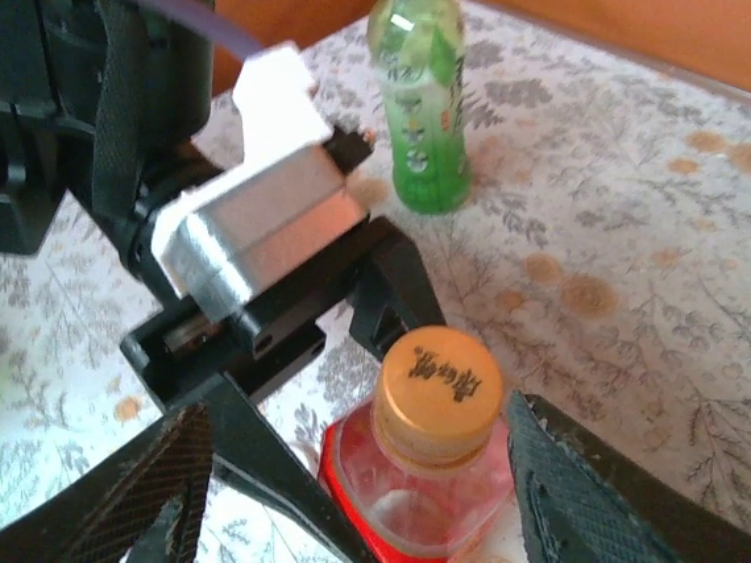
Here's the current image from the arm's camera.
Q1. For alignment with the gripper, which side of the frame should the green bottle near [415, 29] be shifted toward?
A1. left

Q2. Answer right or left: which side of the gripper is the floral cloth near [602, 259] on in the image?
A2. right

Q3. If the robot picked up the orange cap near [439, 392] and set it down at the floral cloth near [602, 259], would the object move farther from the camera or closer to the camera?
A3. farther

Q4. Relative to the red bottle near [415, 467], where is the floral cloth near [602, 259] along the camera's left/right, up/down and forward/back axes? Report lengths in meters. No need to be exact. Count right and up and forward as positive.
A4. (0.18, 0.04, 0.27)

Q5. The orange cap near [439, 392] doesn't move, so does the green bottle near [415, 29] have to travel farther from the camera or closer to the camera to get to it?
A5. closer

